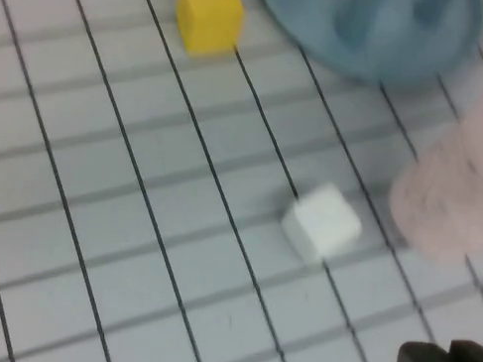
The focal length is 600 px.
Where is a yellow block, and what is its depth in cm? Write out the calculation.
Location: (209, 14)
Edge pixels: (178, 22), (242, 22)
Size in the image = 242 - 178 = 64 px
True size: about 4.8 cm
Depth = focal length * true size / size in the image = 600 * 4.8 / 64 = 45.0 cm
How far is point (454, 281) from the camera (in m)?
0.430
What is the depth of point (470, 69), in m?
0.500
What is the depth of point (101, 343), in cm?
34.9
